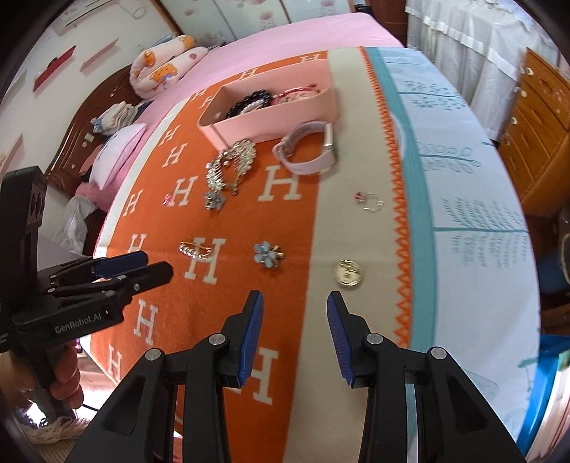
Of the point at [263, 428] and the point at [371, 118], the one farther from the camera is the point at [371, 118].
In this image, the depth of the point at [338, 177] is roughly 7.6 inches.
The distance from the camera to the point at [453, 294] comes out to 5.0 inches.
By my estimate, the point at [158, 318] is 7.7 inches from the camera.
From the point at [346, 327] to the point at [453, 294] it is 4.0 inches.
Along the camera's viewing axis, the point at [346, 327] is 3.5 inches out.
The distance from the camera to the point at [322, 424] is 4.6 inches.
A straight line from the point at [322, 424] to the point at [263, 428] would be 1.9 inches long.
